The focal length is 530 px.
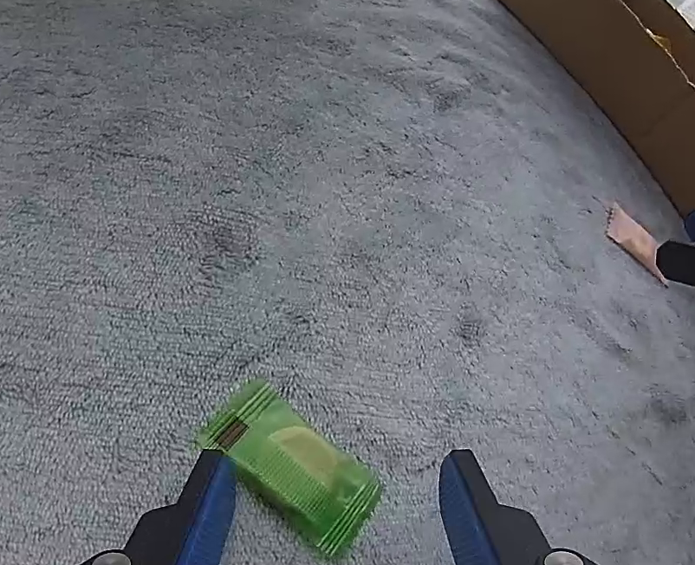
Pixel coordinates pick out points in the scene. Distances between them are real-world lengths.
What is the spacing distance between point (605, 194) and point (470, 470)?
20.4 cm

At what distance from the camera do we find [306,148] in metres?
0.180

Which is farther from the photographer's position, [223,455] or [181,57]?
[181,57]

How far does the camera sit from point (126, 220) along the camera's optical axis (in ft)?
0.462

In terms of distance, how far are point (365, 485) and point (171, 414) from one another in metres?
0.053

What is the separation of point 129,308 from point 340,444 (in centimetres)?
6.6

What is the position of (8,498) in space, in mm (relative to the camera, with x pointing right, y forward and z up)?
(-77, 96, -48)

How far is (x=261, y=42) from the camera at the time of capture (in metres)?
0.198

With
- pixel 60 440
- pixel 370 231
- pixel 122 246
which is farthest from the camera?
pixel 370 231

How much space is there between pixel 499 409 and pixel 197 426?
9.4 centimetres

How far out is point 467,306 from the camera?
17.6 centimetres

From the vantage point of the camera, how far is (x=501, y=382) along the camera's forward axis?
168mm

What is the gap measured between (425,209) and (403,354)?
5.8cm

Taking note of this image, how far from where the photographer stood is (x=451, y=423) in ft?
0.503

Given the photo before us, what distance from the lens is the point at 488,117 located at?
0.773ft

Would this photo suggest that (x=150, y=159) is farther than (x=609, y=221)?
No

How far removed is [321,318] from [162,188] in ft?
0.201

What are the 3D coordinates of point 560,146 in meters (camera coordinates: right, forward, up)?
(0.109, 0.254, 0.072)

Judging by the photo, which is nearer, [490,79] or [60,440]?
[60,440]

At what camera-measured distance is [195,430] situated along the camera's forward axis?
0.404 feet

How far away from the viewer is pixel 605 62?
28.1 centimetres

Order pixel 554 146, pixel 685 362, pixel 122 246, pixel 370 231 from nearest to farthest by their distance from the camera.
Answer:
pixel 122 246, pixel 370 231, pixel 685 362, pixel 554 146

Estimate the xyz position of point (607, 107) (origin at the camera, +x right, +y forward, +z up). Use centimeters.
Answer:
(16.3, 29.5, 11.3)
